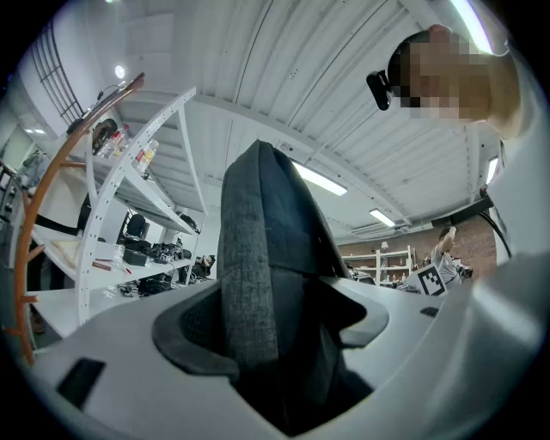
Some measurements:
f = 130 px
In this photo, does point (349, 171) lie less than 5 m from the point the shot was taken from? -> yes
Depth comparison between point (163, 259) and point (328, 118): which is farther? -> point (328, 118)
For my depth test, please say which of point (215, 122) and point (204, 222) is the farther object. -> point (204, 222)
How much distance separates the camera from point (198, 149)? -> around 2.02 m
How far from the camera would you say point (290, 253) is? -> around 0.10 m
